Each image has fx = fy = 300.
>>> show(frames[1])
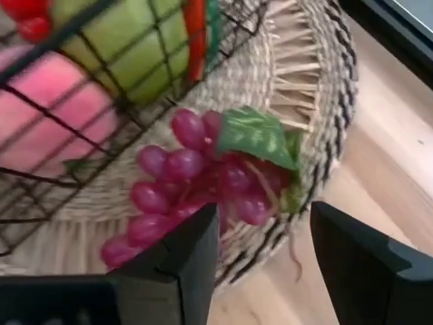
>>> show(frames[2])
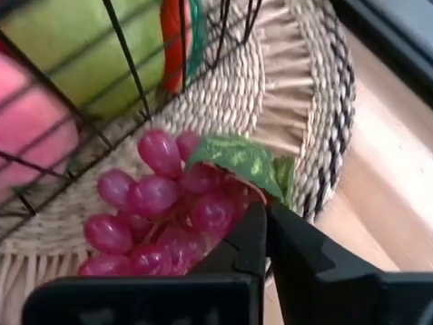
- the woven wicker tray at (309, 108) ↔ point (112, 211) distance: 14 cm
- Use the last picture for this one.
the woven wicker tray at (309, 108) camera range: 20 cm
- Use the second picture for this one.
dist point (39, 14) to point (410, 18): 25 cm
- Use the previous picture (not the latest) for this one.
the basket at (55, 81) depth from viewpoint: 16 cm
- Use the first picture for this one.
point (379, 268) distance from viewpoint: 6 cm
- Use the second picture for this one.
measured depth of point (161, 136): 16 cm
